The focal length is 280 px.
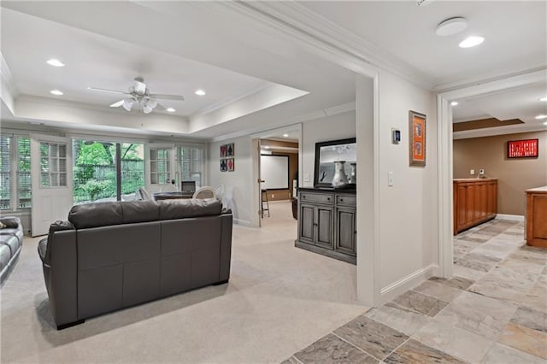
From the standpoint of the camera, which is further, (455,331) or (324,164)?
(324,164)

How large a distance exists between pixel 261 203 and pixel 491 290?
4413 millimetres

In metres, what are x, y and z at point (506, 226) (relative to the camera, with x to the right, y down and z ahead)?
(5.04, 0.97, 5.97)

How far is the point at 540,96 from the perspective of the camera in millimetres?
3887

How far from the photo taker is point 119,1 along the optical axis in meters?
1.49

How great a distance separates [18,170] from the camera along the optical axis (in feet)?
17.7

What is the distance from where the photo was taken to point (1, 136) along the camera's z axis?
525cm

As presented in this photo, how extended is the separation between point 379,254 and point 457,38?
1.87m

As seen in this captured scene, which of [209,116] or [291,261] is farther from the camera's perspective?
[209,116]

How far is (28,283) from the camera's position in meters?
2.95

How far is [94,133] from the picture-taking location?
614cm

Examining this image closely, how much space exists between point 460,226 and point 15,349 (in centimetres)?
630

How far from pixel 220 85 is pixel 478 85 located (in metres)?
3.23

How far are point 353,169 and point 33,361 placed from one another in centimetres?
386

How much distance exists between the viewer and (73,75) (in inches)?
146

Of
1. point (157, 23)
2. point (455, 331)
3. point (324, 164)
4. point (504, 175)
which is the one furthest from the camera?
point (504, 175)

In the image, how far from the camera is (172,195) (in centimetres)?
505

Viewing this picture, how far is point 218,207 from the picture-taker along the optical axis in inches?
112

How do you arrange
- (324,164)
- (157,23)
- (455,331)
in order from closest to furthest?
(157,23), (455,331), (324,164)

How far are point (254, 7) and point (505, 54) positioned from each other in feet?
7.52

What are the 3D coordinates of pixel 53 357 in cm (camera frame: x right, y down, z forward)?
(-140, 112, 176)

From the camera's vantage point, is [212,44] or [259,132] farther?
[259,132]

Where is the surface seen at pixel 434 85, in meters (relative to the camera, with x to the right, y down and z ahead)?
(1.82, -1.10, 3.11)
